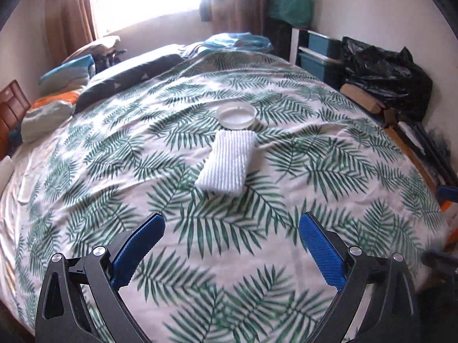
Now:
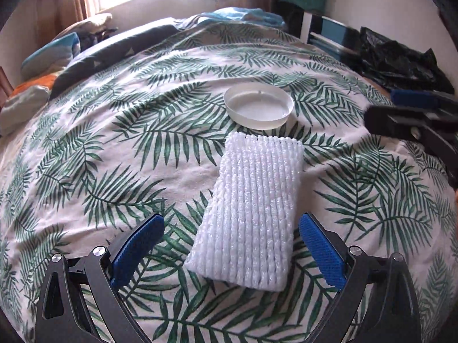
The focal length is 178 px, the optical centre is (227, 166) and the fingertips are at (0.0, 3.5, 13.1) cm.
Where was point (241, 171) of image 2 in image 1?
[222, 146]
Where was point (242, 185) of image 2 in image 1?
[222, 153]
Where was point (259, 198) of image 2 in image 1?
[230, 157]
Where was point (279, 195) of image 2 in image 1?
[240, 155]
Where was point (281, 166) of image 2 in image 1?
[242, 143]
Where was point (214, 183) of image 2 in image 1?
[209, 153]
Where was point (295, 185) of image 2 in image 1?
[249, 151]
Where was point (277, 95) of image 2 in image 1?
[248, 109]
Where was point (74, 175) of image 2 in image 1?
[124, 158]
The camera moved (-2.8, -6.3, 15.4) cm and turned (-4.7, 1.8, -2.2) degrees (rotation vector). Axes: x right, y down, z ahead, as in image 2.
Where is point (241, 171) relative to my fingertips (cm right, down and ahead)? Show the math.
Same point in image 1: (222, 146)
Lens distortion: small
Without the rotation = (222, 146) rotated by (4.7, -1.8, 2.2) degrees = (217, 131)
Disparity in y = 131 - 171 = -40 px
Pixels from centre = 131 - 166 = -35 px
Depth = (focal length * move down - pixels from centre * move ahead) / disparity = (178 * (-6.3) - (-35) * 15.4) / (-40) = (-1121.4 - (-539)) / (-40) = -582.4 / (-40) = 14.6 cm
Right of the camera = (x - centre x) * depth / focal length = (241 - 227) * 14.6 / 178 = 1.1 cm
Down from the camera = (y - centre y) * depth / focal length = (171 - 166) * 14.6 / 178 = 0.4 cm
Offset = (right, down, depth) - fingertips = (1.1, 0.4, 14.6) - (0.0, 3.5, 13.1) = (1.1, -3.1, 1.5) cm
Between the fingers? no
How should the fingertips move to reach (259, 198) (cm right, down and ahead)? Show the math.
Same point in image 1: (230, 157)
Lens distortion: small
Without the rotation = (230, 157) rotated by (4.7, -1.8, 2.2) degrees = (225, 142)
Disparity in y = 142 - 198 = -56 px
Pixels from centre = 142 - 166 = -24 px
Depth = (focal length * move down - pixels from centre * move ahead) / disparity = (178 * (-6.3) - (-24) * 15.4) / (-56) = (-1121.4 - (-369.6)) / (-56) = -751.8 / (-56) = 13.4 cm
Right of the camera = (x - centre x) * depth / focal length = (259 - 227) * 13.4 / 178 = 2.4 cm
Down from the camera = (y - centre y) * depth / focal length = (198 - 166) * 13.4 / 178 = 2.4 cm
Offset = (right, down, depth) - fingertips = (2.4, 2.4, 13.4) - (0.0, 3.5, 13.1) = (2.4, -1.1, 0.3) cm
Between the fingers? maybe
